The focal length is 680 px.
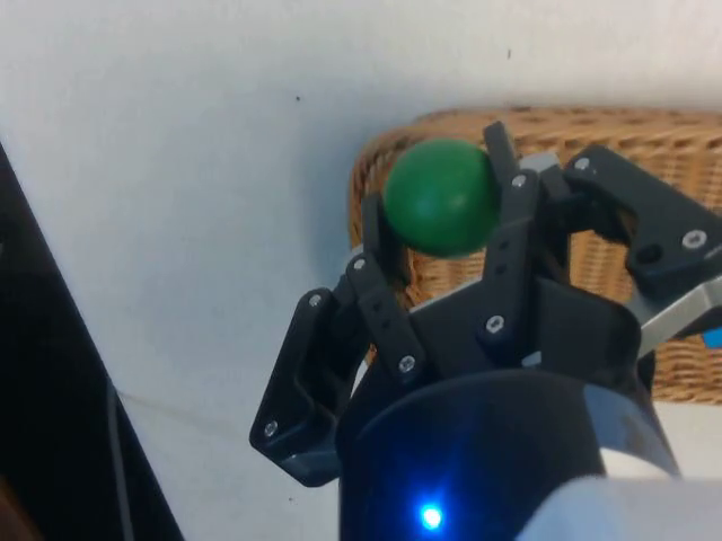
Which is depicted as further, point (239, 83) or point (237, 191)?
point (237, 191)

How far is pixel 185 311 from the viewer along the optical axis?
1.610 ft

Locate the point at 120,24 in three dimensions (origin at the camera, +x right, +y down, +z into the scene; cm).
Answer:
(-12.6, -13.4, 35.9)

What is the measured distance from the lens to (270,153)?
0.400 metres

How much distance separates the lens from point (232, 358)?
0.519m

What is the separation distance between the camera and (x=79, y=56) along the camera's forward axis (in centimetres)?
37.3

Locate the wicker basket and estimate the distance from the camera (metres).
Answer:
[615,132], 0.306 metres

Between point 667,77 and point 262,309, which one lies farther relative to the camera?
point 262,309

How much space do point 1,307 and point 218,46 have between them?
977mm

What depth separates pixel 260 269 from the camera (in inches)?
18.08

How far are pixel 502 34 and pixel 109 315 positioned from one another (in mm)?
332

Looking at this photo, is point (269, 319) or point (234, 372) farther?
point (234, 372)

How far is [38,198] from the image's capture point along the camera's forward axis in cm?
43.8

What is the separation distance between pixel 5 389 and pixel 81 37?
2.663 feet

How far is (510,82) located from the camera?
360 mm

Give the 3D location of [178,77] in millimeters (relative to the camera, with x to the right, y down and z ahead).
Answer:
(-100, -112, 374)

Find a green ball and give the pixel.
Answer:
(440, 196)

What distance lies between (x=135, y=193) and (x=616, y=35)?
0.942 feet

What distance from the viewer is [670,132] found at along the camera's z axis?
0.304 meters
